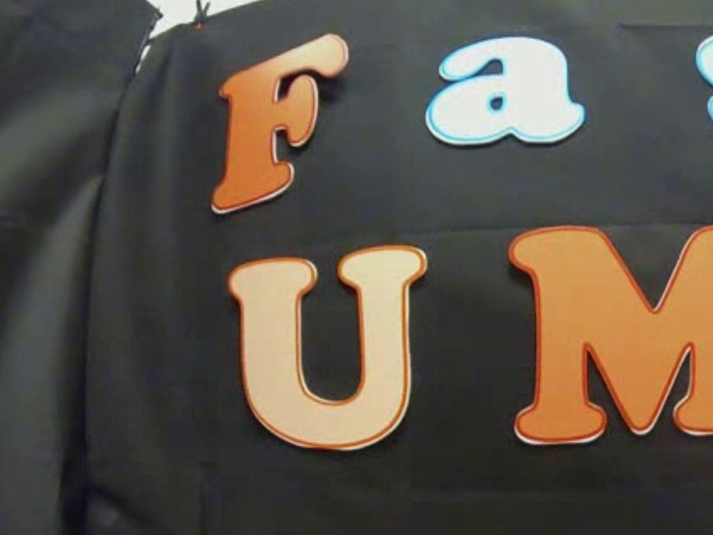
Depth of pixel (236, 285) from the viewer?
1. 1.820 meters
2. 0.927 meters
2

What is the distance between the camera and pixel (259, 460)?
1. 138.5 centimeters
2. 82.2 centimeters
2

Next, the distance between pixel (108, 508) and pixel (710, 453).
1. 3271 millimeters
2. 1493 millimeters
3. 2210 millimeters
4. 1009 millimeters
4

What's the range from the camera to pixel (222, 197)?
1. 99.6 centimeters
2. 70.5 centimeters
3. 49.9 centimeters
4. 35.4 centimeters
1

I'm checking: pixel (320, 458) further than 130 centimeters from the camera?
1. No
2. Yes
1

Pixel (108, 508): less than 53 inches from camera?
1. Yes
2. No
1

